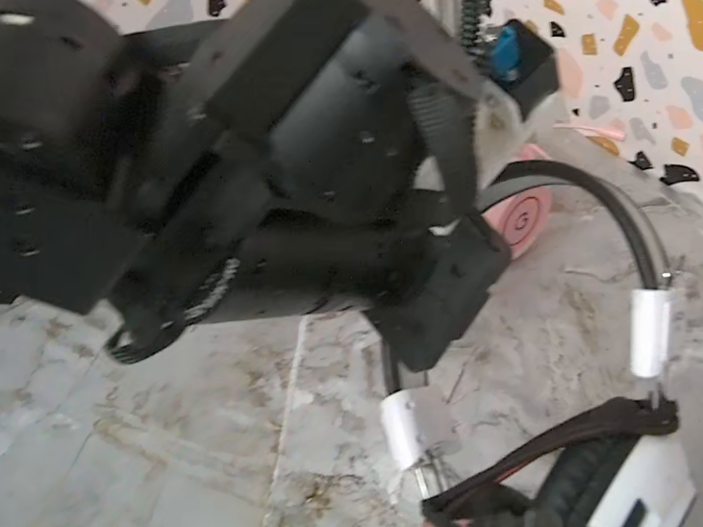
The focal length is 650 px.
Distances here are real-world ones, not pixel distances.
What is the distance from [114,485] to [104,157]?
16.53 inches

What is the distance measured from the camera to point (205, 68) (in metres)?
0.20

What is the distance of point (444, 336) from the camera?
297mm

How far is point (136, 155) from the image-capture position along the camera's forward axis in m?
0.21

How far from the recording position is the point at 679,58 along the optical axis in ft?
2.00

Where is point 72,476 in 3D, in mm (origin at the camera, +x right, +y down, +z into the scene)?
(-194, 143, 579)

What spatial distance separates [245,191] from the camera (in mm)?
210

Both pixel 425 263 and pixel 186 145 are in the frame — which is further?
pixel 425 263

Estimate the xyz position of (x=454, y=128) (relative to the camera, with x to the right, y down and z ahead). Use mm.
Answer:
(32, -39, 195)

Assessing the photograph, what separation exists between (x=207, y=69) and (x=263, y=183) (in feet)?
0.11

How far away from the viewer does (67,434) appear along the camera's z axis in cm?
60.5

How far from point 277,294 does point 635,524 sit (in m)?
0.17

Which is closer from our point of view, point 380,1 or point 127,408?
point 380,1

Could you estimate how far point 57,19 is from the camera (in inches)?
8.13

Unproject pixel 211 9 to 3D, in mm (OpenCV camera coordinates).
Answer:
(-141, -256, 725)

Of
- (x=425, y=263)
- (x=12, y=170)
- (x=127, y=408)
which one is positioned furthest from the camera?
(x=127, y=408)

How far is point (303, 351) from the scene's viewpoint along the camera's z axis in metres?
0.62

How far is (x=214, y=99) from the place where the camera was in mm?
189

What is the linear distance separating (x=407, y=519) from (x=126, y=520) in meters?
0.20

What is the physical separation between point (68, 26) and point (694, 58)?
595 mm

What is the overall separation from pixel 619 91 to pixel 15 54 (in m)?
0.66

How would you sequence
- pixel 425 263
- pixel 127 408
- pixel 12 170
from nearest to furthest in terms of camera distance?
pixel 12 170, pixel 425 263, pixel 127 408

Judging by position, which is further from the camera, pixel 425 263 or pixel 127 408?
pixel 127 408
